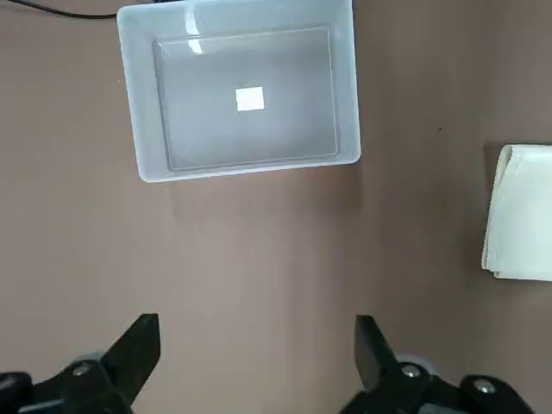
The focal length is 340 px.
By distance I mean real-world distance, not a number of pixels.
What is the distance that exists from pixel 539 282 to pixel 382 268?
295 millimetres

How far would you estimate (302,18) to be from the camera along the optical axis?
1.722 ft

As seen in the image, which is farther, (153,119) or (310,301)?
(310,301)

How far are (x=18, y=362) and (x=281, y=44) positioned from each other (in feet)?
2.477

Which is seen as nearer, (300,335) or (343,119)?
(343,119)

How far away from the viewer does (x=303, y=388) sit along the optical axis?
641mm

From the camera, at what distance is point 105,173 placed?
0.582 metres

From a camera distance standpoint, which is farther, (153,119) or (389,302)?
(389,302)

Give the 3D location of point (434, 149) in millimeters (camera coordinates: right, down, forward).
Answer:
(273, -108, 580)

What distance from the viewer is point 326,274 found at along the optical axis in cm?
61.0

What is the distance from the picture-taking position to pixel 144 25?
491 mm

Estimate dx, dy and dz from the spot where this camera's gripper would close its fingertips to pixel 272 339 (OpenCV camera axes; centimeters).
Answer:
(-0.2, 18.9, 47.0)

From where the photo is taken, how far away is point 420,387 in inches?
3.50

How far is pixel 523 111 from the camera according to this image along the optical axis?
571 millimetres

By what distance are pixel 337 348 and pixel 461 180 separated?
379mm

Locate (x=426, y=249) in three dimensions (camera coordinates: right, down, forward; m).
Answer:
(0.270, 0.069, 0.604)

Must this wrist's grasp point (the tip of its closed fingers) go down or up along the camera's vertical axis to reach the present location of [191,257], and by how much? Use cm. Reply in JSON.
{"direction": "down", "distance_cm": 3.2}

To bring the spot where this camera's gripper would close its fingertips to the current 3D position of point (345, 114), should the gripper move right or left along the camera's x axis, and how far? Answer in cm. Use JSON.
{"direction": "right", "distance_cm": 11.4}

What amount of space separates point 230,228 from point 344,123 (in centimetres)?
26.2

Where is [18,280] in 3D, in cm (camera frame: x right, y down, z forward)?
(-47.4, 12.6, 60.6)

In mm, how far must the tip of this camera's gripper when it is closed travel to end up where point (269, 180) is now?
443

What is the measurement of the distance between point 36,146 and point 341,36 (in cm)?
54.0

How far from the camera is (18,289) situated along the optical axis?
609 mm

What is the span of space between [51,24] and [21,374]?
649 mm

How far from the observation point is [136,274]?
0.607 metres
